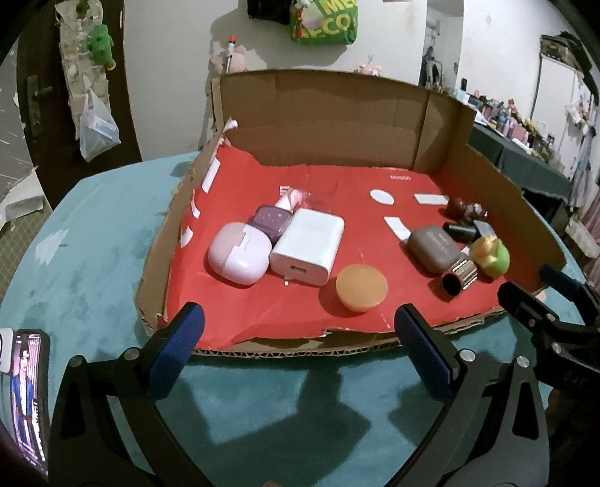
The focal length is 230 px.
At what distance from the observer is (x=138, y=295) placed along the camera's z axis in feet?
0.301

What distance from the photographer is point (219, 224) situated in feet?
0.640

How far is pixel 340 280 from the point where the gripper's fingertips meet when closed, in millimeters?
42

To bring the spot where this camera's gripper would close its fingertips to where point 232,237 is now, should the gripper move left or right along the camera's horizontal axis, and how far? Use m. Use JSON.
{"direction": "left", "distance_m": 0.048}

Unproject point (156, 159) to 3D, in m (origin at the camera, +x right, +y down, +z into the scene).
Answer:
(-0.264, -0.148, 0.355)

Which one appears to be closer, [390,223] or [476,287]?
[476,287]

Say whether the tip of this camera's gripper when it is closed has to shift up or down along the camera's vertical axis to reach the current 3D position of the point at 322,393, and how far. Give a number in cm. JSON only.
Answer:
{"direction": "down", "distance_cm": 6.1}

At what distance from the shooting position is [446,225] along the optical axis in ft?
0.705

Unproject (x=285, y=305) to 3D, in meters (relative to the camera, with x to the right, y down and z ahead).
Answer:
(-0.009, 0.048, 0.162)

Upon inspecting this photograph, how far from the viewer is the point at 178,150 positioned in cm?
123.7

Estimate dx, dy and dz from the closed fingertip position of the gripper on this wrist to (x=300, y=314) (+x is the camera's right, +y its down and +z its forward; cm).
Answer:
(0.2, 1.8, 2.6)

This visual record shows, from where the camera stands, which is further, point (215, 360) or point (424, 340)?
point (215, 360)

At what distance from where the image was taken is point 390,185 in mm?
295

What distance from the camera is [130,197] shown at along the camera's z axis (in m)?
0.267

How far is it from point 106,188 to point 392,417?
473 mm

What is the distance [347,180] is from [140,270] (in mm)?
262

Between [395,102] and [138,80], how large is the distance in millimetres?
1432

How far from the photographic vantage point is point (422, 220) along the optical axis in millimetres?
244

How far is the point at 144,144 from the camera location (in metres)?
1.160

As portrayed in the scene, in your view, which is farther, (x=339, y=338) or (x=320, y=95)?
(x=320, y=95)

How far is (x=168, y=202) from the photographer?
25.6 cm

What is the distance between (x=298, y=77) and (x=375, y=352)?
29.4 cm

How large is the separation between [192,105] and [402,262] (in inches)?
53.43

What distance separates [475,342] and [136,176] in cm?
49.4

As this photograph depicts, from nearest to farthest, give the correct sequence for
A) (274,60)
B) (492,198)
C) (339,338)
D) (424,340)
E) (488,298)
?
(424,340) < (339,338) < (488,298) < (492,198) < (274,60)

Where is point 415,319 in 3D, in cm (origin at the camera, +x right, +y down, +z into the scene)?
(5.1, 3.5, 8.7)

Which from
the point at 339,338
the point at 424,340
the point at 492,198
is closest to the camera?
the point at 424,340
